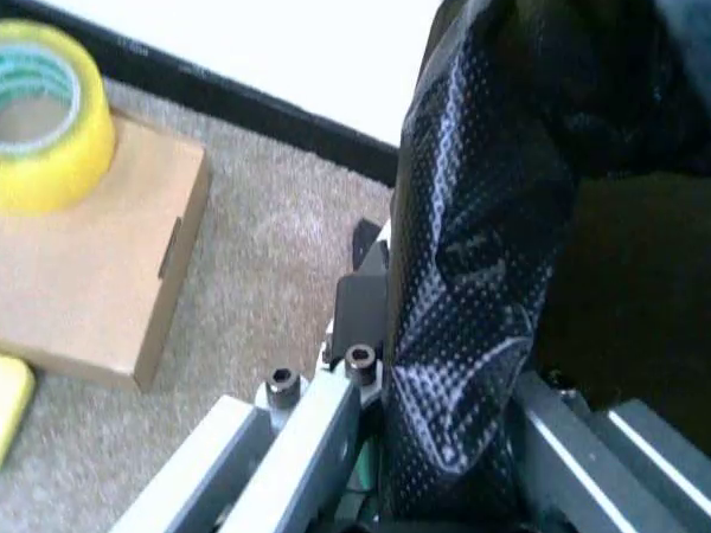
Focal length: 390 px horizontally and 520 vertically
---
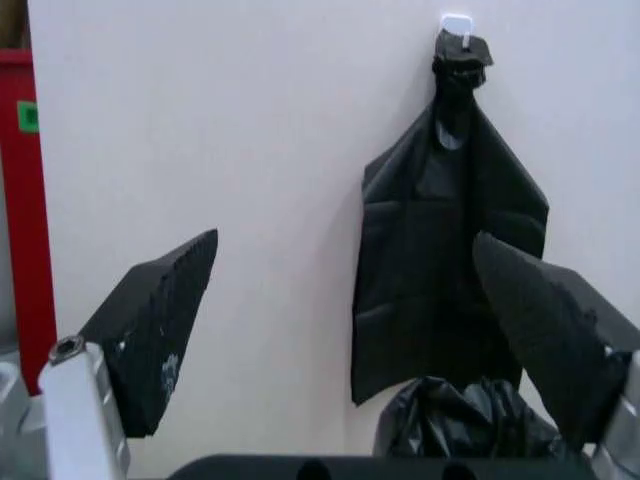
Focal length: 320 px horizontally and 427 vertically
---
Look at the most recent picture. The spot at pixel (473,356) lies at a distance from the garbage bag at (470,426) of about 16.2 centimetres.
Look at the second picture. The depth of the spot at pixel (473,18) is 48.2 centimetres.
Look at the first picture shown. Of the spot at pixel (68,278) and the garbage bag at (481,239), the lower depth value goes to the garbage bag at (481,239).
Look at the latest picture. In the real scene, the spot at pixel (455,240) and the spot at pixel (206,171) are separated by 39.7 centimetres, point to point.
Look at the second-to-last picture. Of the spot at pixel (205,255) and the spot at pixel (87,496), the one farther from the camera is the spot at pixel (205,255).
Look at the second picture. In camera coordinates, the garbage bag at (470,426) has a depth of 39.2 centimetres.
